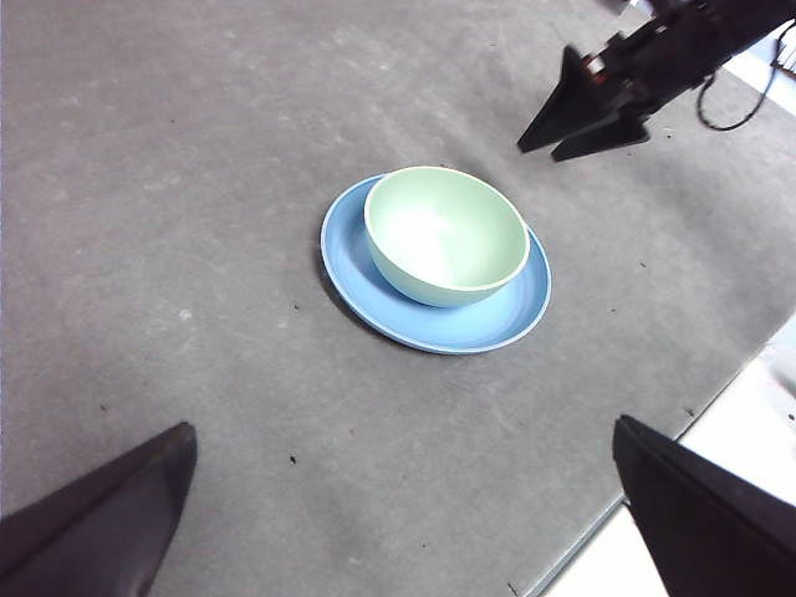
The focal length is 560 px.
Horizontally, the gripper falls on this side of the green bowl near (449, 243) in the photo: left
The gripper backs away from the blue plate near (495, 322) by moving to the left.
